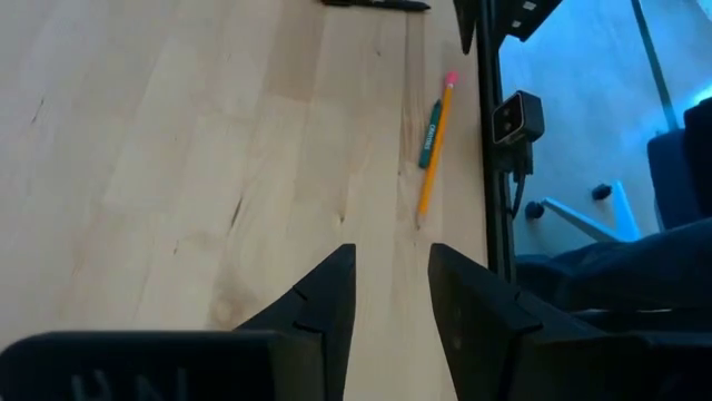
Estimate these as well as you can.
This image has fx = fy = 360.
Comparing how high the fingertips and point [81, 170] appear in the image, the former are lower.
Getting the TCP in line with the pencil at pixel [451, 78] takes 9.4 cm to the right and 5.0 cm up.
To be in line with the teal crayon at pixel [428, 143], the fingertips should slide 6.0 cm to the right.
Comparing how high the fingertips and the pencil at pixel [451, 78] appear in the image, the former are lower.
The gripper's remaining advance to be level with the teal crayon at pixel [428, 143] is 27.2 cm.
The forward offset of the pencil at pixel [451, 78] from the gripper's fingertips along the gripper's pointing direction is 34.1 cm.
